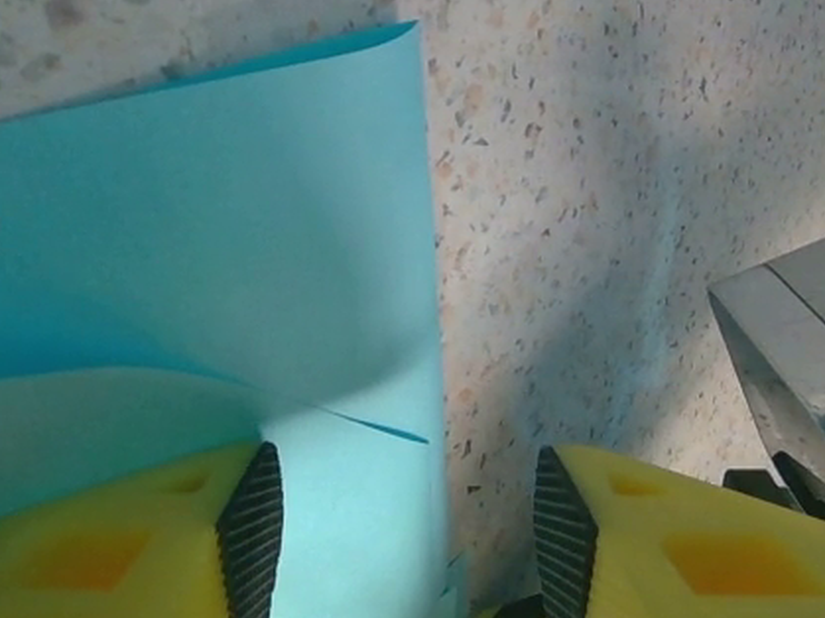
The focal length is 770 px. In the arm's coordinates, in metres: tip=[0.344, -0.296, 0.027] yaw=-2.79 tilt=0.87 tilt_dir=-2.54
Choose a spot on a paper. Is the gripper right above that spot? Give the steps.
Paper: pixel (209, 248)
Where the gripper would land: (320, 433)
Gap right in the picture ≈ -0.015 m
Gap up in the picture ≈ 0.030 m
Picture right, in the arm's axes = (cos(yaw), sin(yaw)) = (cos(-2.79), sin(-2.79)) = (-0.939, -0.344)
Picture up, in the arm's axes = (-sin(yaw), cos(yaw)) = (0.344, -0.939)
Move = gap right × picture right + gap up × picture up = -0.015 × (-0.939, -0.344) + 0.030 × (0.344, -0.939) = (0.024, -0.023) m
Goal = tip + move = (0.344, -0.296) + (0.024, -0.023) = (0.368, -0.319) m
Length of the move = √(0.024² + (-0.023)²) = 0.033 m
Lined up (within 0.02 m)? 0.033 ≥ 0.02, so no
